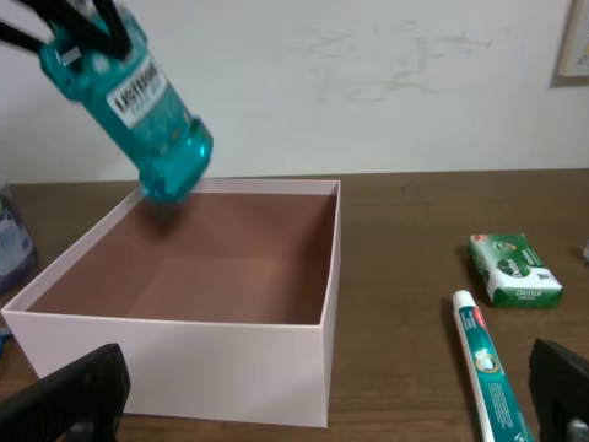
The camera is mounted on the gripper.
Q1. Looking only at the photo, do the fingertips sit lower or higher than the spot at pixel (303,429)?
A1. In the photo, the fingertips appear higher than the spot at pixel (303,429).

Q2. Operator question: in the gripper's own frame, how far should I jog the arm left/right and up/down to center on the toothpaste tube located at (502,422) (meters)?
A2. The gripper should go 0.113 meters right and 0.143 meters down.

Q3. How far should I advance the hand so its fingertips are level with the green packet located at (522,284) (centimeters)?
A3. 21.5 centimeters from the fingertips.

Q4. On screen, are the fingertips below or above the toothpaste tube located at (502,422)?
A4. In the image, the fingertips are above the toothpaste tube located at (502,422).

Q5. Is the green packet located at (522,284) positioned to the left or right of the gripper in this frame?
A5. Looks like right.

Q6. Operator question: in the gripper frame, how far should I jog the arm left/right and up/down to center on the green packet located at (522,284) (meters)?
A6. Aligning the claw with the green packet located at (522,284) in the gripper frame takes 0.173 meters right and 0.120 meters down.

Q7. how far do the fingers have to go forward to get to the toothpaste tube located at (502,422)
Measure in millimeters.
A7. 98 millimeters ahead.

